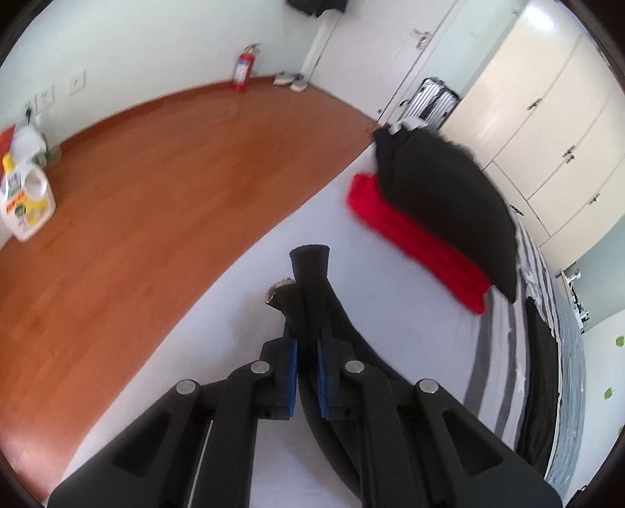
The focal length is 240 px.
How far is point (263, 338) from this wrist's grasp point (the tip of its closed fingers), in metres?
0.07

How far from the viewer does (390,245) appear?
0.30 metres

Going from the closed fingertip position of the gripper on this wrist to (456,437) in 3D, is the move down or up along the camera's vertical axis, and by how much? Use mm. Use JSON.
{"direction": "down", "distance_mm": 18}

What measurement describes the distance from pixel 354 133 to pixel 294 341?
70.88 inches

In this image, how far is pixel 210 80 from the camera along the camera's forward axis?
115.2cm

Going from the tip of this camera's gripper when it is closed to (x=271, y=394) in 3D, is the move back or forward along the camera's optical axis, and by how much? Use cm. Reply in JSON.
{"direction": "back", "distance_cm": 6.6}

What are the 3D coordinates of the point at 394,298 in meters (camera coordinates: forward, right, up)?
(0.254, 0.098, -0.047)

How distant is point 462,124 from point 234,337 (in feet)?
5.46

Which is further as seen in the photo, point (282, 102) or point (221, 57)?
point (282, 102)

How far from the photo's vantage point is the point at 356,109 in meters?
1.93

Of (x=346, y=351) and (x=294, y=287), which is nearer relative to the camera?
(x=346, y=351)

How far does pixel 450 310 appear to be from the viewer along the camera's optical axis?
0.28 meters

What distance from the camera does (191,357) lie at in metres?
0.15

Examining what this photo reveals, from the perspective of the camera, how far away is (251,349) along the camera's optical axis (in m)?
0.17

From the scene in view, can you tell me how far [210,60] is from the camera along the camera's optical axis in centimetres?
101.0

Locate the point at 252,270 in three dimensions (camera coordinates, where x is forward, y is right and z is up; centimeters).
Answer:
(21.2, -4.8, -1.2)

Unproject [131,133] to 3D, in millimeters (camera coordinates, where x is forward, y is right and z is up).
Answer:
(836, -868, 612)

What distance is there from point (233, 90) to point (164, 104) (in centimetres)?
54.8

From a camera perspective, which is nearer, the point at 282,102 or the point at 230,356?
the point at 230,356

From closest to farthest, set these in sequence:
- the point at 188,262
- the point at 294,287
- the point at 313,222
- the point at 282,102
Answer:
1. the point at 294,287
2. the point at 313,222
3. the point at 188,262
4. the point at 282,102

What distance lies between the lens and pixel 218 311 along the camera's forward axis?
182 mm

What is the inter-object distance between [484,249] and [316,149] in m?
1.18

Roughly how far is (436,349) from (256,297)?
211 millimetres

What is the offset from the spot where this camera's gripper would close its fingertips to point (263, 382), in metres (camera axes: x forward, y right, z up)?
(-0.063, -0.013, -0.005)

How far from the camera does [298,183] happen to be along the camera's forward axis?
3.433 ft

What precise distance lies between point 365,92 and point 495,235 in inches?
83.67

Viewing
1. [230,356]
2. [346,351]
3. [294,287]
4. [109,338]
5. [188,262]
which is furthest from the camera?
[188,262]
